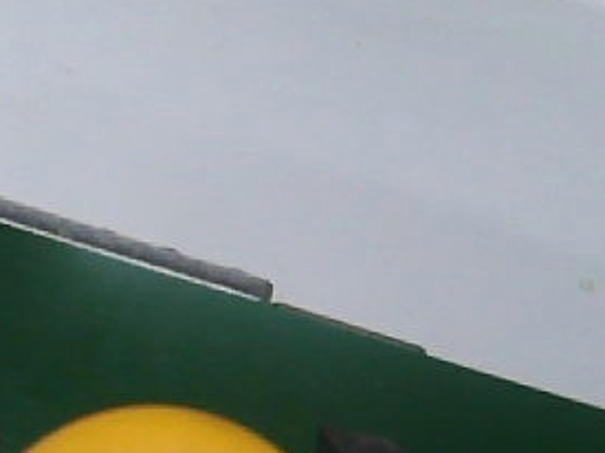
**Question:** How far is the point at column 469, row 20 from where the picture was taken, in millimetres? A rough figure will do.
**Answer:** 349 millimetres

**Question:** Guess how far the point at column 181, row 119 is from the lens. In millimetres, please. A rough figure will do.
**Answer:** 307 millimetres

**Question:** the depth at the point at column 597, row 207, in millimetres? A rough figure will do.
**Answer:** 332 millimetres

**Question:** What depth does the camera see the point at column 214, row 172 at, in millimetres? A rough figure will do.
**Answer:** 303 millimetres

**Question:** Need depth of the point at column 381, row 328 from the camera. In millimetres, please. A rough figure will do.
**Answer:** 297 millimetres

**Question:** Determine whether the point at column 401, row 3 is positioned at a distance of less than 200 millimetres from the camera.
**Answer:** no

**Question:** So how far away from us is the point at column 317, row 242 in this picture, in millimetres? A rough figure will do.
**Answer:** 303 millimetres

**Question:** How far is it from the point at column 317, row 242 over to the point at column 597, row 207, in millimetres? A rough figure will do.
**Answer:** 87 millimetres

